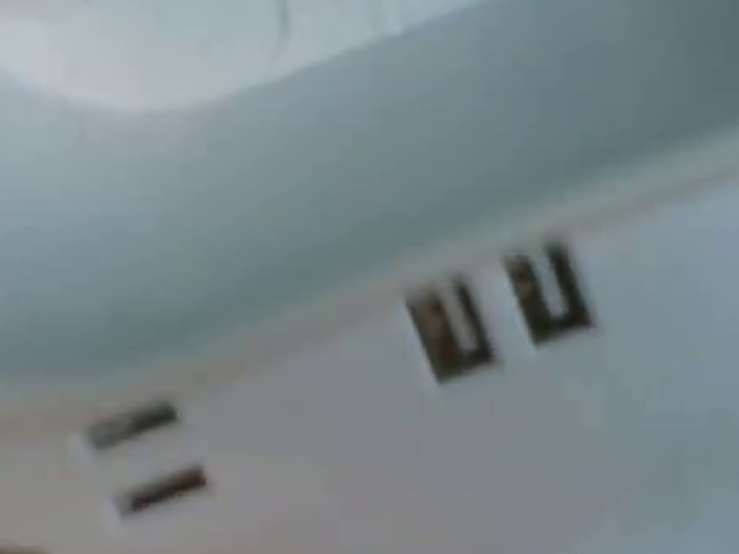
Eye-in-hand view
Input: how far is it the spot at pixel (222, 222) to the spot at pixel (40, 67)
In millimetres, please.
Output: 25 mm
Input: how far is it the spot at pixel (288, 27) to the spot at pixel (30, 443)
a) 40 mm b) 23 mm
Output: a
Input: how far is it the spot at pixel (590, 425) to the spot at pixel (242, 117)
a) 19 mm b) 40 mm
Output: b
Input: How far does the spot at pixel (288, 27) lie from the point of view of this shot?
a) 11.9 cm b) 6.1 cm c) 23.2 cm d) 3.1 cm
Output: a
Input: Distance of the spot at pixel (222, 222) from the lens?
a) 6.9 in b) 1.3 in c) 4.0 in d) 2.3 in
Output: c
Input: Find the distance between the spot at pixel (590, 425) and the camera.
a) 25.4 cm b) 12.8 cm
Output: b
